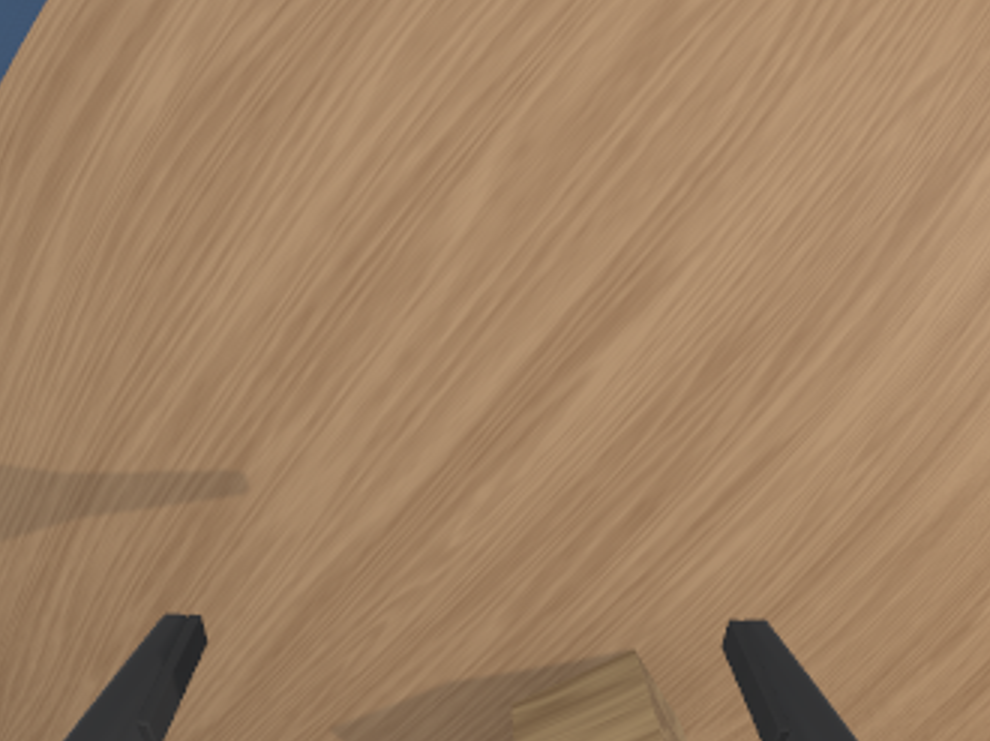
displacement to the point at (x=946, y=682), fingertip origin, gripper axes
=> right 23.0 centimeters, down 13.3 centimeters, forward 8.9 centimeters
What move in the plane normal to the approach direction makes the tool tip face the point at (x=478, y=139) head-on?
=> right 0.3 centimeters, up 8.8 centimeters
In the picture from the camera on the wrist, what's the up/down difference between the point at (x=541, y=16) and the gripper's direction line?
=> up 12.3 centimeters
